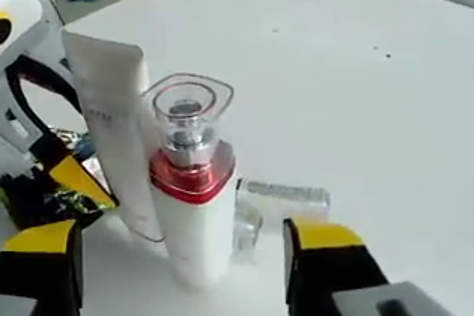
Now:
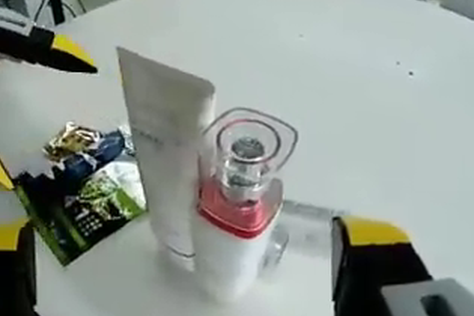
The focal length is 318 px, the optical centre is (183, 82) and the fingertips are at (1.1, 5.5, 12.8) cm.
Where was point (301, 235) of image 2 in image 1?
[277, 217]
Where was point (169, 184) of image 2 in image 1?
[124, 161]
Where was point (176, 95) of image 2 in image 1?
[113, 66]
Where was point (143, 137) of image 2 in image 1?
[93, 115]
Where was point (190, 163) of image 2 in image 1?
[135, 132]
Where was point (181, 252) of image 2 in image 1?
[152, 237]
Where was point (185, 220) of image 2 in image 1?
[148, 200]
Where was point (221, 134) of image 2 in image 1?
[158, 97]
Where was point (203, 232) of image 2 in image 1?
[159, 204]
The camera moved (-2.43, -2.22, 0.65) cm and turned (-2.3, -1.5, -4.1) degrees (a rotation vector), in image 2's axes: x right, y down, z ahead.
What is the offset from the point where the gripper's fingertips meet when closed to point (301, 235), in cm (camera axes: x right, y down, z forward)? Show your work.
Same point in image 1: (277, 217)
Lens distortion: too large to triangulate
Estimated depth ≈ 24.6 cm
Right of the camera ≈ 10.5 cm
Down from the camera ≈ 13.6 cm
From the fingertips = (right, down, depth) - fingertips = (10.5, 13.6, 24.6) - (1.1, 5.5, 12.8) = (9.4, 8.1, 11.8) cm
Between the fingers? no
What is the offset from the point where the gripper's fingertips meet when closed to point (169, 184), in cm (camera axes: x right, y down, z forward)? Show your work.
Same point in image 1: (124, 161)
Lens distortion: small
Corrected for the turn = (124, 161) rotated by (2.3, 1.5, 4.1) degrees = (128, 143)
Shift in x = 128 - 169 = -41 px
Pixels from centre = 128 - 183 = -55 px
Depth = (focal length * move right - pixels from centre * move ahead) / shift = (318 * (-2.43) - (-55) * 0.65) / (-41) = (-772.74 - (-35.75)) / (-41) = -736.99 / (-41) = 18.0 cm
Right of the camera ≈ -0.8 cm
Down from the camera ≈ 6.0 cm
From the fingertips = (right, down, depth) - fingertips = (-0.8, 6.0, 18.0) - (1.1, 5.5, 12.8) = (-1.9, 0.5, 5.2) cm
Between the fingers? no
